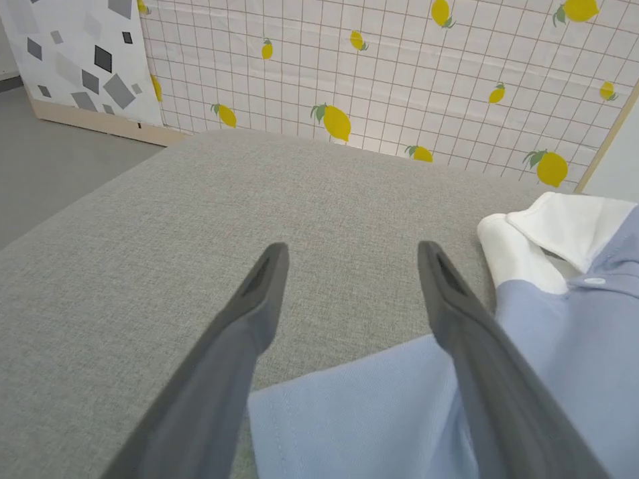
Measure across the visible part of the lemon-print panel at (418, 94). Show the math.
True size ~ 122.4 cm
Endpoints: (163, 94), (629, 94)
Size in pixels = 629 - 163 = 466 px
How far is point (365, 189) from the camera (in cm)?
32.6
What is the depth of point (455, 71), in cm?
77.1
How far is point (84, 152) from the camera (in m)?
1.033
